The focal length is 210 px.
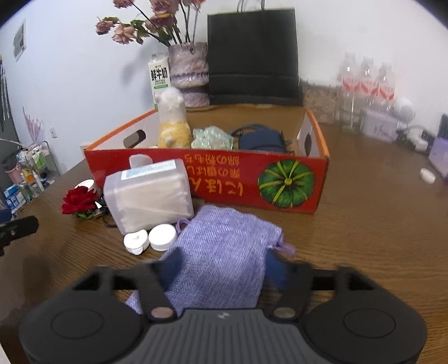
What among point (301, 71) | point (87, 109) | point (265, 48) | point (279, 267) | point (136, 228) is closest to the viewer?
point (279, 267)

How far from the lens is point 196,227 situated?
183 millimetres

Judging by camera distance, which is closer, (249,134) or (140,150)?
(140,150)

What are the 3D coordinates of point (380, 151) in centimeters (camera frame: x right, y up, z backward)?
(35.2, 11.6, -36.4)

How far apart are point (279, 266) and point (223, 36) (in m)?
0.602

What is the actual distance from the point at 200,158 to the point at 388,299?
19.8 cm

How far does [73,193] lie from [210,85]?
483 mm

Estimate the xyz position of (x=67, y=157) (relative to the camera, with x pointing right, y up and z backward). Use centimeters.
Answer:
(-118.5, 33.7, -121.8)

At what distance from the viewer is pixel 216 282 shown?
13.8 cm

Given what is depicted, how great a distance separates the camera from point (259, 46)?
1.417 feet

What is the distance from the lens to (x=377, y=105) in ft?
1.427

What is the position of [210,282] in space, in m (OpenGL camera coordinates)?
(-0.010, -0.056, -0.138)

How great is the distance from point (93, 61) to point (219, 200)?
3.438ft

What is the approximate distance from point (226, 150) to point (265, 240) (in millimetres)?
95

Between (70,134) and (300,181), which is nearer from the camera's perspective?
(300,181)

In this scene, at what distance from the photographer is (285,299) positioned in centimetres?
6.4

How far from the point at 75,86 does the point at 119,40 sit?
705 mm

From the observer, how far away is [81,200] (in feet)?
0.775

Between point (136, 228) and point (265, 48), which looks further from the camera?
point (265, 48)

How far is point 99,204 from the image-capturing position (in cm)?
25.1

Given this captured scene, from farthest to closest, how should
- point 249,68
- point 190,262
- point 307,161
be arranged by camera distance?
point 249,68 > point 307,161 > point 190,262

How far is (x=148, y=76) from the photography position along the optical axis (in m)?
0.692

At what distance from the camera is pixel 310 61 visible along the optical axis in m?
0.489
